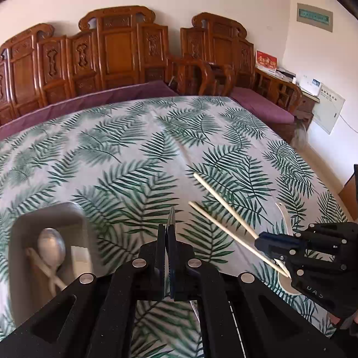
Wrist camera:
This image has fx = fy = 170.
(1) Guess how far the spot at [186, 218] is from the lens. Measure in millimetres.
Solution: 243 mm
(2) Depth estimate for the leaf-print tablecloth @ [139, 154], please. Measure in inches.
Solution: 13.0 in
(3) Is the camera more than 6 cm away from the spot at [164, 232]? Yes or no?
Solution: yes
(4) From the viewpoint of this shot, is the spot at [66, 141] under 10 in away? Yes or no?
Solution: no
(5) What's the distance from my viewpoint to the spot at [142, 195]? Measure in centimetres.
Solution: 26.1 cm
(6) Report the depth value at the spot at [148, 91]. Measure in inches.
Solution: 35.6 in
